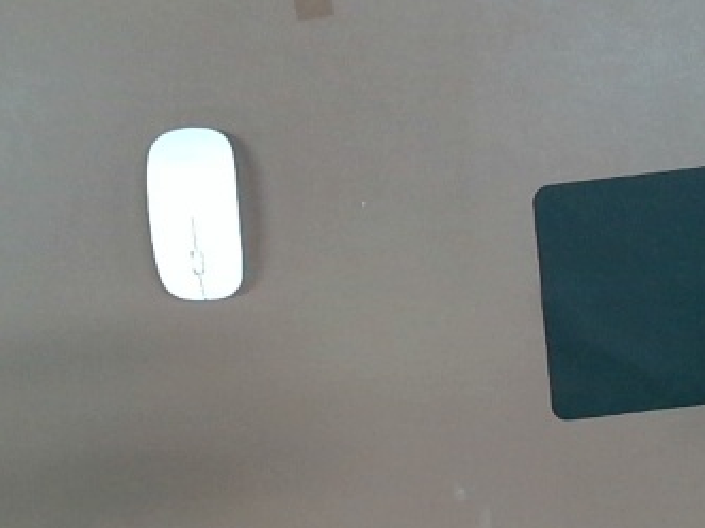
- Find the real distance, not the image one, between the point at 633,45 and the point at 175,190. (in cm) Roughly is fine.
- Approx. 31cm
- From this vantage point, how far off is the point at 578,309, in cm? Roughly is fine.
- Approx. 56cm
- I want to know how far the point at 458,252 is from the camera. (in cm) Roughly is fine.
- Approx. 55cm
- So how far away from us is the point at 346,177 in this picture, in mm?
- Approx. 550mm
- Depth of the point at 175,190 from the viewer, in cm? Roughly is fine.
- Approx. 55cm
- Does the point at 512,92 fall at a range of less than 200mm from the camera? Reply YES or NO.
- NO
